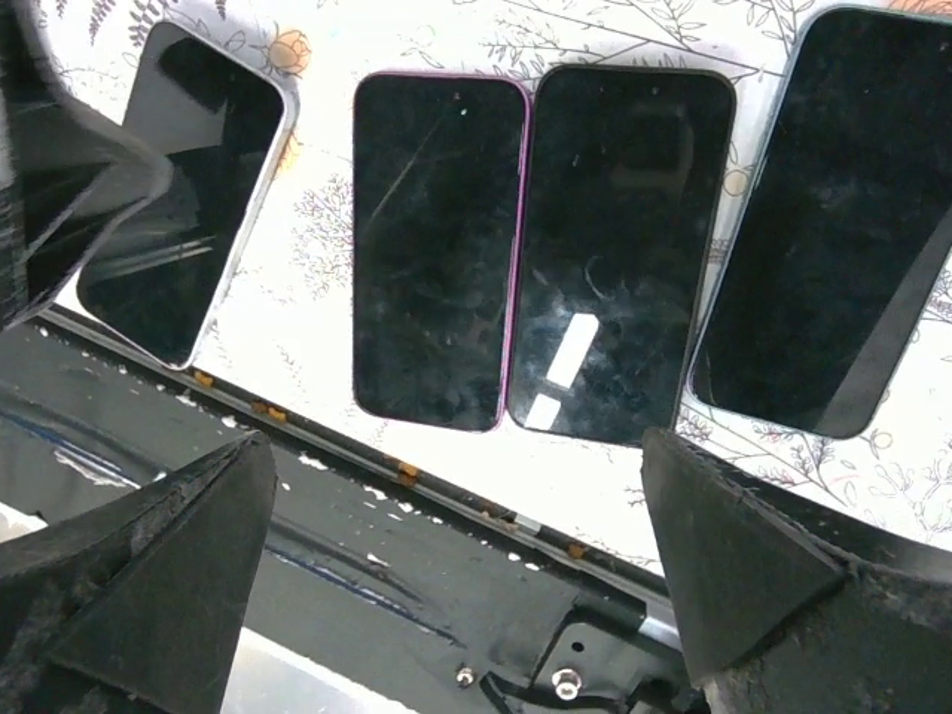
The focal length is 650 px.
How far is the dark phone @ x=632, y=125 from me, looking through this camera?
Approximately 23.4 cm
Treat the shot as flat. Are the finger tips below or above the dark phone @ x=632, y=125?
Below
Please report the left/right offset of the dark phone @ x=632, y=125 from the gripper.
6.3 cm right
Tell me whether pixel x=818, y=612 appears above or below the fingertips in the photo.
Below
